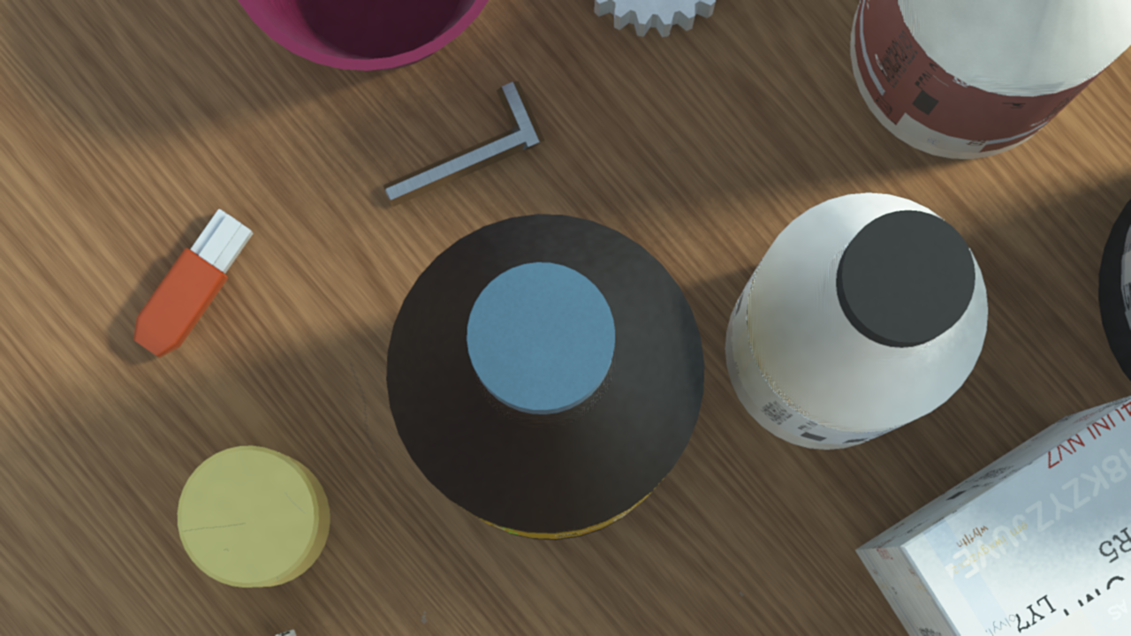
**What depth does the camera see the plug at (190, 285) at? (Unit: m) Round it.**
0.93m from the camera.

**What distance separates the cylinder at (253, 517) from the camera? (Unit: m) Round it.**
I'd say 0.89m.

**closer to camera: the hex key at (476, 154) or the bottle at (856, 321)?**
It's the bottle.

